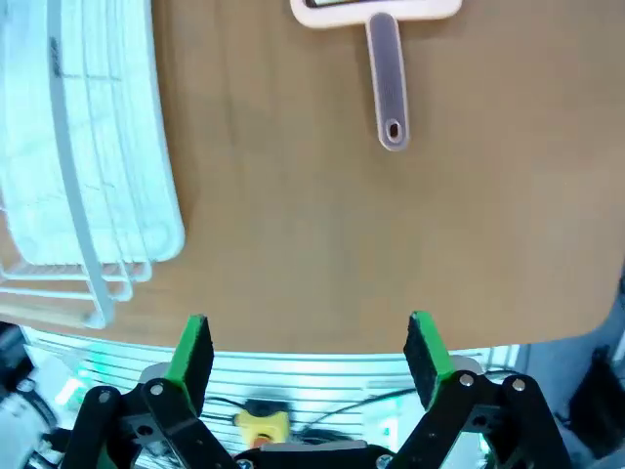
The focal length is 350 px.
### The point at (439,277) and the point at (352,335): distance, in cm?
11.3 centimeters

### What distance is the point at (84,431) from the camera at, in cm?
8.3 centimeters

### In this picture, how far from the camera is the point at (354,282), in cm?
35.0 centimeters

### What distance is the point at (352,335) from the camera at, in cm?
37.3 centimeters

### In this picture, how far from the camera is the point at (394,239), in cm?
32.7 centimeters

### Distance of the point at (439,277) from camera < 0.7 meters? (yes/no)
yes

